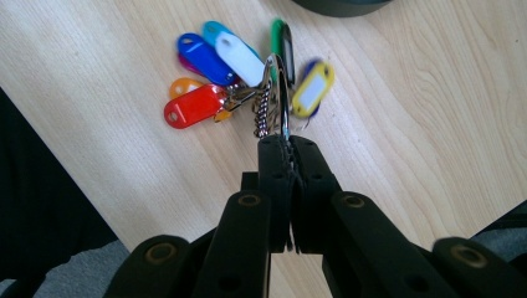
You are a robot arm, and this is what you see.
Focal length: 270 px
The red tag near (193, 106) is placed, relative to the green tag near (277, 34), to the left in this shot.
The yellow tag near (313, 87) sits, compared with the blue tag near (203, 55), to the right in the photo.
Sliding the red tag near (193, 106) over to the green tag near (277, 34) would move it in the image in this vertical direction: up.
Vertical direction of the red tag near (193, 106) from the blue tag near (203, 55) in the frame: down
